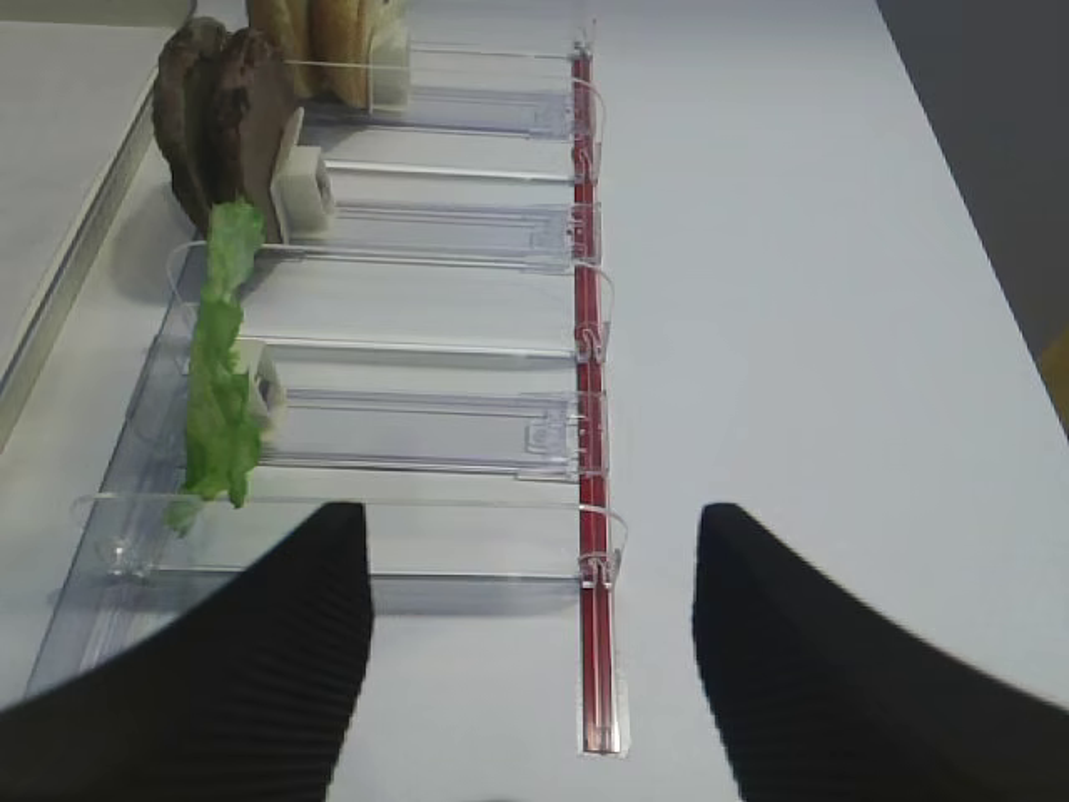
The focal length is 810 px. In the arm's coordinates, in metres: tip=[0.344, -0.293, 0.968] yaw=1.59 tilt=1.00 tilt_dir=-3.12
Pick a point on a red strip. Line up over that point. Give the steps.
Red strip: pixel (585, 335)
Where the gripper would land: (527, 766)
Offset right in the image: about 0.023 m
Offset up in the image: about 0.178 m
Image right, in the arm's axes = (cos(yaw), sin(yaw)) = (cos(1.59), sin(1.59)) = (-0.019, 1.000)
Image up, in the arm's axes = (-sin(yaw), cos(yaw)) = (-1.000, -0.019)
Move = offset right * image right + offset up * image up = 0.023 * (-0.019, 1.000) + 0.178 * (-1.000, -0.019) = (-0.178, 0.020) m
Target = tip + move = (0.344, -0.293) + (-0.178, 0.020) = (0.166, -0.273) m
Length of the move = sqrt((-0.178)^2 + 0.020^2) = 0.179 m
Lined up before moving (within 0.02 m)? 0.179 >= 0.02, so no
